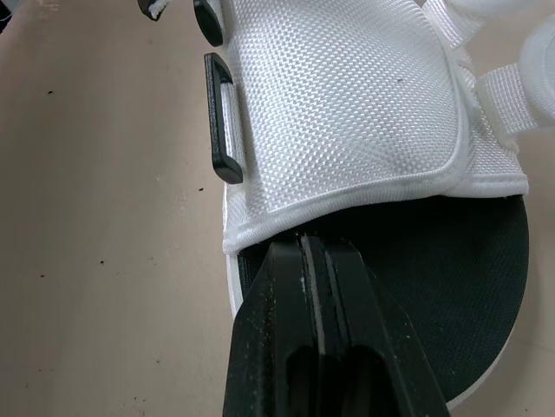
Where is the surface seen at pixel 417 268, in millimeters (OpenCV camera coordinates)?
(44, 18, 105)

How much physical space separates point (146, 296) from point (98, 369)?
0.087 ft

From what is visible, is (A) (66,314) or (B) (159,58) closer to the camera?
(A) (66,314)

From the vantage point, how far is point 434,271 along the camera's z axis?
0.106 metres

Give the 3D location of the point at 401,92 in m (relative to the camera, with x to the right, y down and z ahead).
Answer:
(0.037, -0.036, 0.101)

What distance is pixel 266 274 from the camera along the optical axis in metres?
0.070

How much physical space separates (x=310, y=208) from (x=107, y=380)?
0.281ft

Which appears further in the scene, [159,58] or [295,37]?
[159,58]

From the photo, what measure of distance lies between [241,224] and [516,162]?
0.326 ft

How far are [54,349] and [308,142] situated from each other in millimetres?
106

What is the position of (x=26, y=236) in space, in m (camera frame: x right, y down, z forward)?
(-0.099, 0.010, 0.131)

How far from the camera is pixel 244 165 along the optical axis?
3.69 inches

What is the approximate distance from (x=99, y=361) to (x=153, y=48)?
172 millimetres

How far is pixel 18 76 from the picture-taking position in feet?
0.594

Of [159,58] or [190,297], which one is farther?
[159,58]

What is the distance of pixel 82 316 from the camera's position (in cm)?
11.6

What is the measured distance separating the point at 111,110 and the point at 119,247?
0.079 meters

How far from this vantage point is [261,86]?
0.101m

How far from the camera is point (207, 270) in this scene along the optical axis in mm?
128

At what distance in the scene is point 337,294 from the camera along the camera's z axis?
63 millimetres

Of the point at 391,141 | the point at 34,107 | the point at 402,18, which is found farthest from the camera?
the point at 34,107

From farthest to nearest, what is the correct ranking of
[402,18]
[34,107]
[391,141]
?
1. [34,107]
2. [402,18]
3. [391,141]

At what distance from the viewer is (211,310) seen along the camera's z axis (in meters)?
0.120
